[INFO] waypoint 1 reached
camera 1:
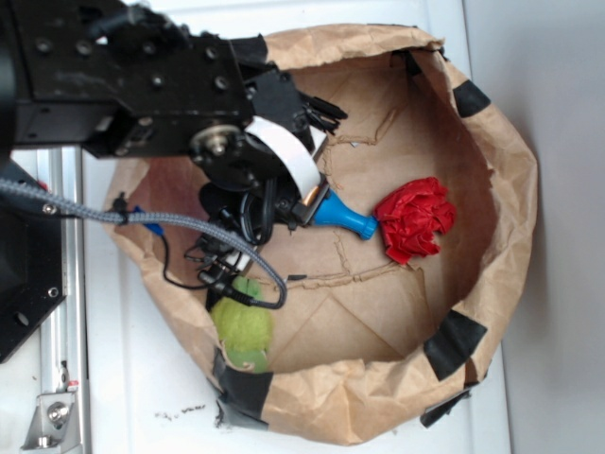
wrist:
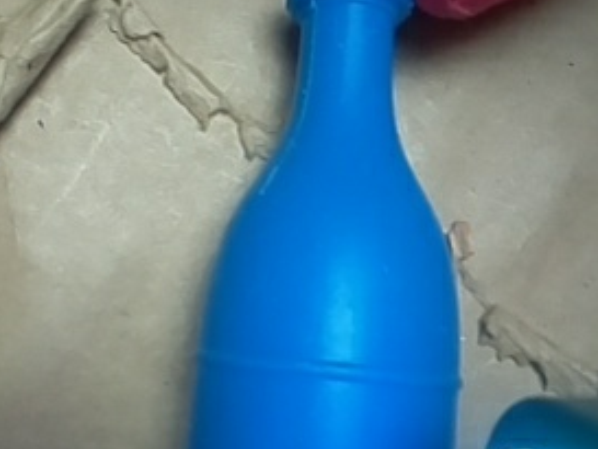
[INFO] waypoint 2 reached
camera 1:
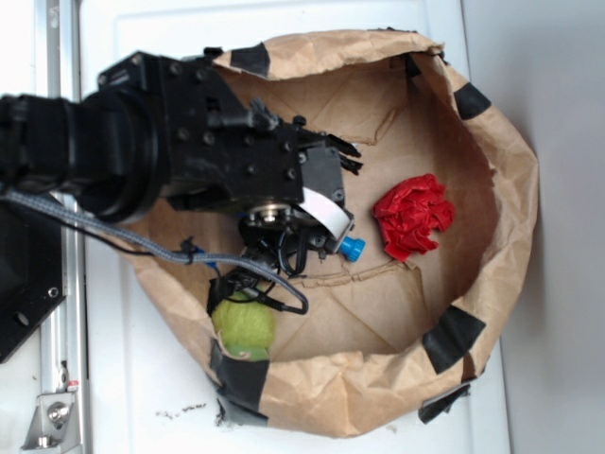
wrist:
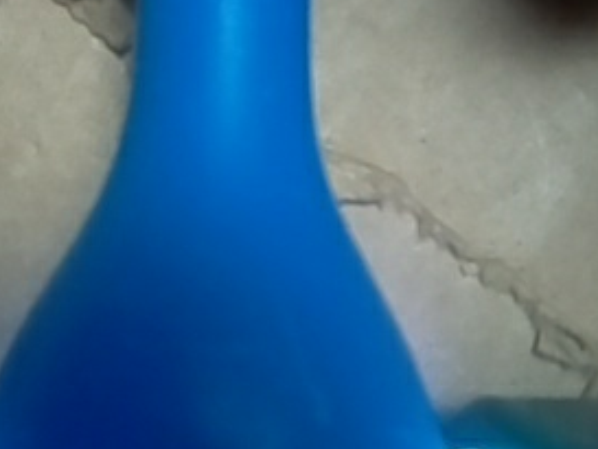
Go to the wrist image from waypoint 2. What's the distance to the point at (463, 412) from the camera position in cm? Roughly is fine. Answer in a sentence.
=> I'd say 7 cm.
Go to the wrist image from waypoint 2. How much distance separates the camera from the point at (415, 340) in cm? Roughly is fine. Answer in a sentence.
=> I'd say 7 cm.
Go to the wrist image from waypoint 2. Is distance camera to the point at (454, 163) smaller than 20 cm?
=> yes
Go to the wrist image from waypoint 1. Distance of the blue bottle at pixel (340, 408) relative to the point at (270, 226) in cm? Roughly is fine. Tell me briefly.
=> approx 2 cm
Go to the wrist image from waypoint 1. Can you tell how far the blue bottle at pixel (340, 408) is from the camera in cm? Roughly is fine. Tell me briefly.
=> Roughly 8 cm.
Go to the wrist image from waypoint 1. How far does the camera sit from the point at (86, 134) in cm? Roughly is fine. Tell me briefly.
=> 11 cm from the camera.
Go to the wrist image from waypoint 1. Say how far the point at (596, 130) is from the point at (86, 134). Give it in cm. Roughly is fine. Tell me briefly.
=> ~8 cm
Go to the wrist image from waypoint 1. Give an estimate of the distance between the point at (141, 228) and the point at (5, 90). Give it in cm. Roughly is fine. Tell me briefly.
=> Just about 3 cm.
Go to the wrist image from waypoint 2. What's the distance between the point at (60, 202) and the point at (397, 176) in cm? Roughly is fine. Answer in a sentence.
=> My estimate is 3 cm.
